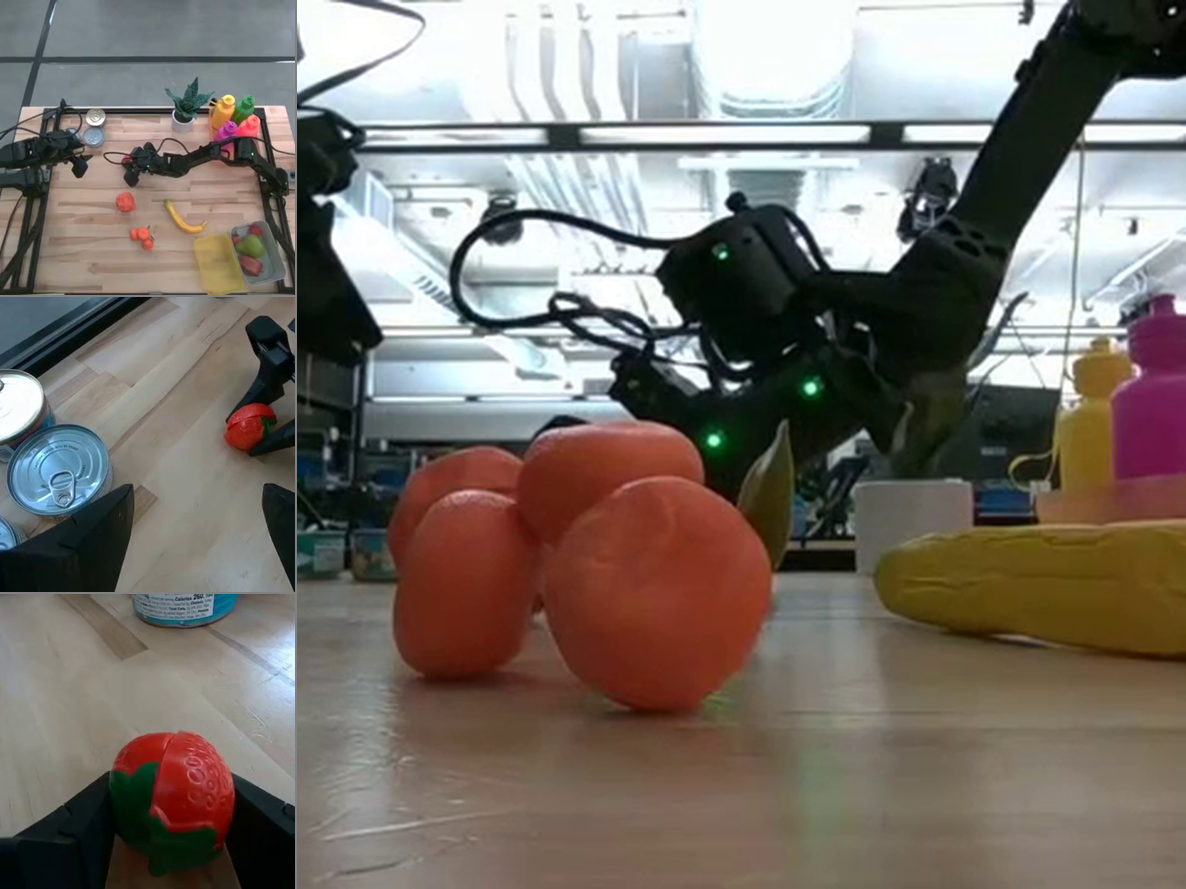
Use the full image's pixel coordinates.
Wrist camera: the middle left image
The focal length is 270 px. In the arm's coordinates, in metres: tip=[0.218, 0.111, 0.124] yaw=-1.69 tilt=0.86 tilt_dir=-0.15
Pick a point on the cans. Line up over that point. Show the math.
Cans: at (59, 471)
Going straight down, the gripper lands at: (182, 546)
Error right in the image ≈ -0.106 m
Error up in the image ≈ 0.055 m
Image right, in the arm's axes = (cos(yaw), sin(yaw)) = (cos(-1.69), sin(-1.69)) = (-0.119, -0.993)
Image up, in the arm's axes = (-sin(yaw), cos(yaw)) = (0.993, -0.119)
Move = error right × image right + error up × image up = -0.106 × (-0.119, -0.993) + 0.055 × (0.993, -0.119) = (0.067, 0.099) m
New position = tip + move = (0.218, 0.111) + (0.067, 0.099) = (0.285, 0.210) m
Length of the move = √(0.067² + 0.099²) = 0.120 m
Already lined up (within 0.02 m)? 0.120 ≥ 0.02, so no
